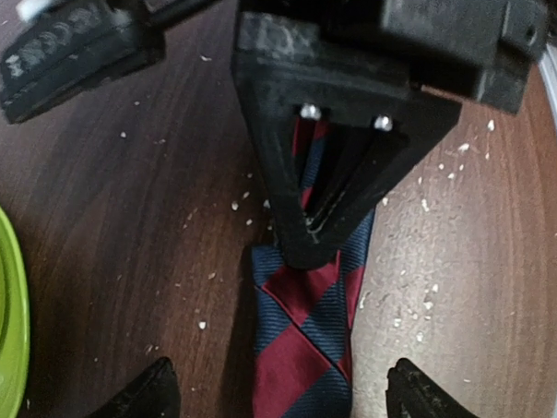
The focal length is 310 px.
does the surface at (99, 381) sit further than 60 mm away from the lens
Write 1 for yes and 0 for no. 1
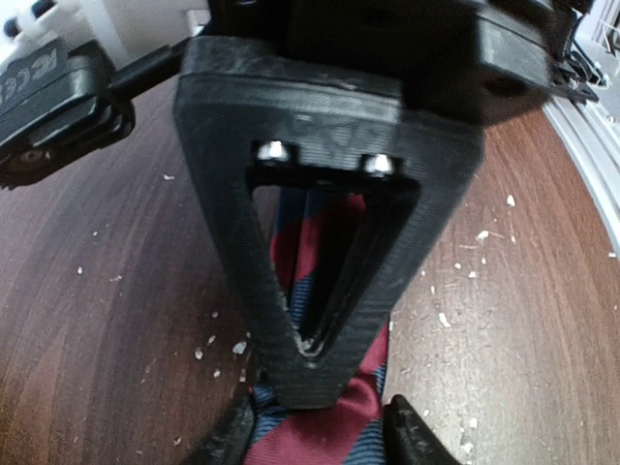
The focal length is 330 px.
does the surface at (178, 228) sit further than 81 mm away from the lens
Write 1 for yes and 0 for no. 1
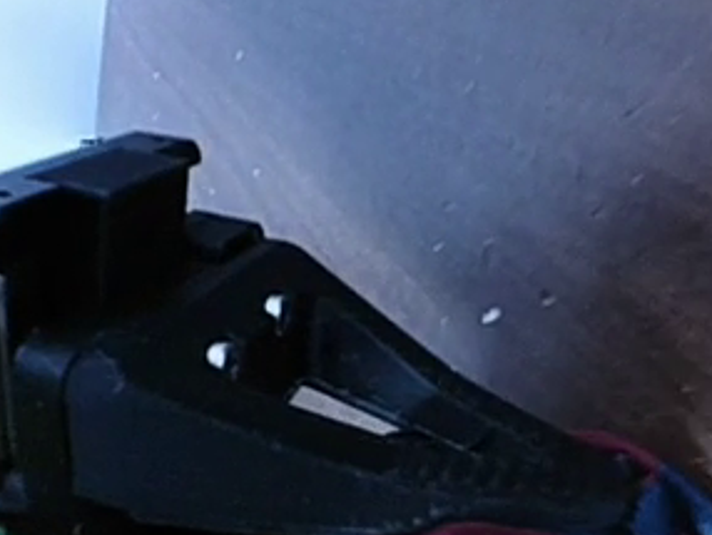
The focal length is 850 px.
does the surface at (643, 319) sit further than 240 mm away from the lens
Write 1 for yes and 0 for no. 0
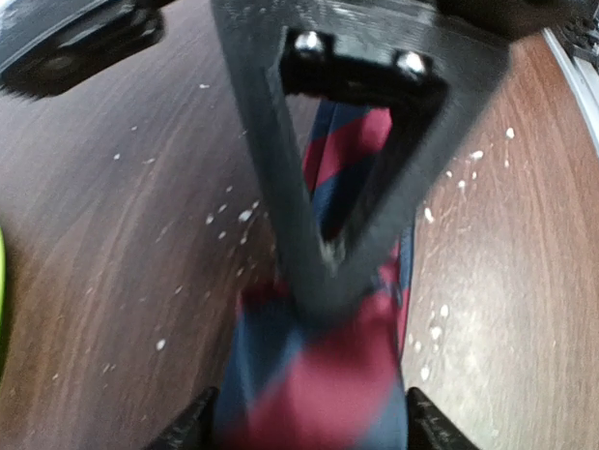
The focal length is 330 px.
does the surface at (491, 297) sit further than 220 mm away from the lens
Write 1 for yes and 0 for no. 0
